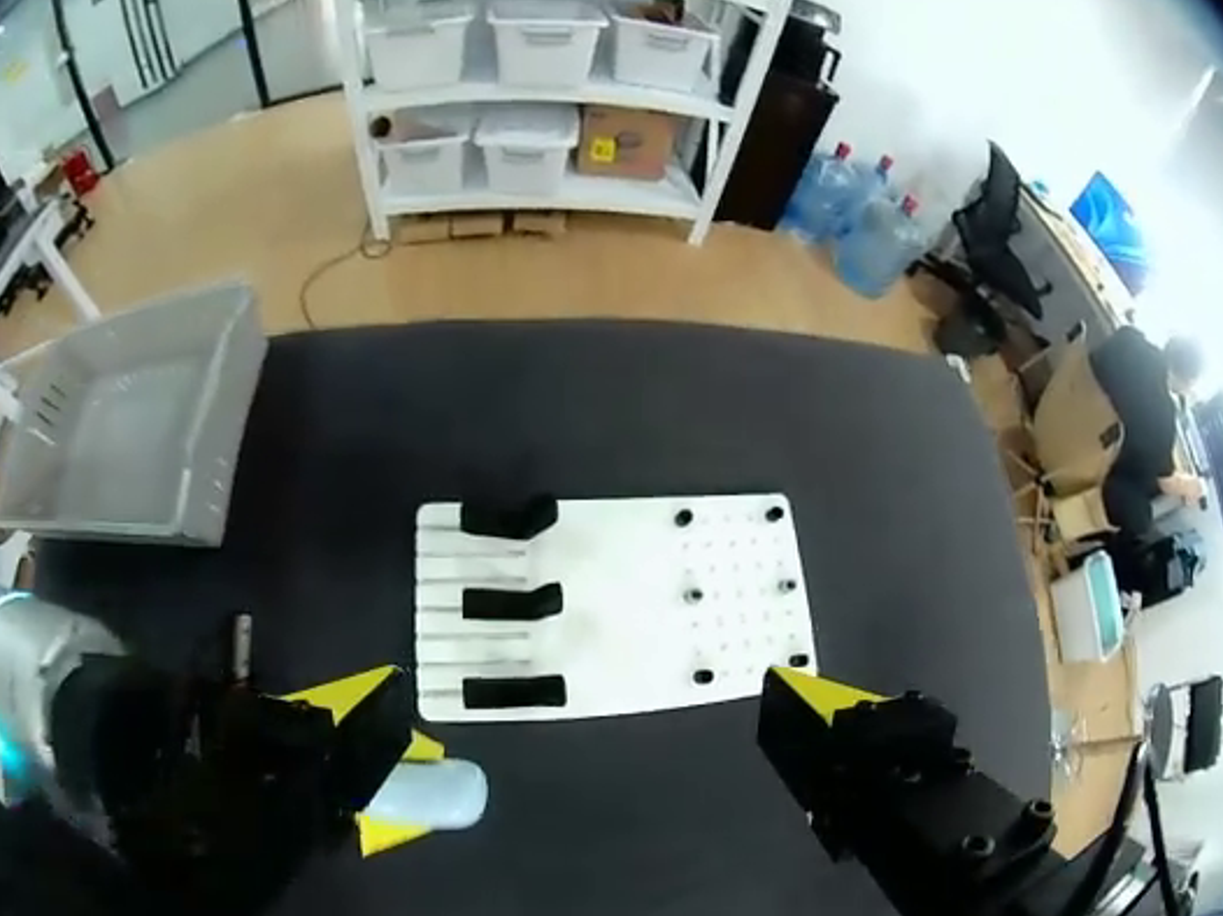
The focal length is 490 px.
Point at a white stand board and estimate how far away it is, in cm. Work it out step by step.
Pixel: (684, 589)
Endpoints: (613, 501), (618, 715)
Span in the image = sqrt((618 - 613)^2 + (715 - 501)^2) = 214 px
Real span: about 15.7 cm
Depth = focal length * real span / span in the image = 490 * 15.7 / 214 = 35.9 cm
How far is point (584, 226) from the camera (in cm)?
157.6
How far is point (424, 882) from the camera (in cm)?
25.6
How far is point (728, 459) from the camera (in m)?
0.408
